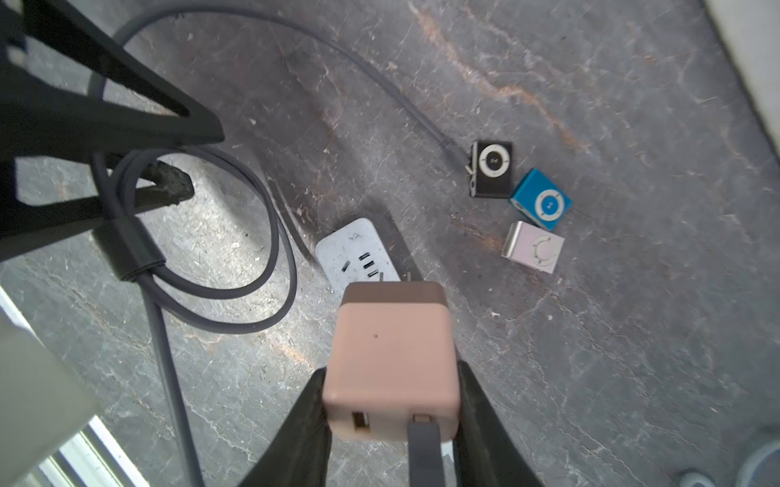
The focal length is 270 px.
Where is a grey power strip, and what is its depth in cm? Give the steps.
Pixel: (358, 257)
Edge pixels: (325, 276), (385, 246)
Size in the image = √((385 − 325)² + (276 − 246)²) = 67 px
Physical size ≈ 4.5 cm
Distance from the camera = focal length × physical size ÷ size in the image = 270 × 4.5 ÷ 67 = 18.1 cm
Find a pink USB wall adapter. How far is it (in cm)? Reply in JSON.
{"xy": [390, 334], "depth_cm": 8.8}
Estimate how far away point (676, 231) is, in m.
0.230
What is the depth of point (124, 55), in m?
0.106
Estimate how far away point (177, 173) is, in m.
0.150
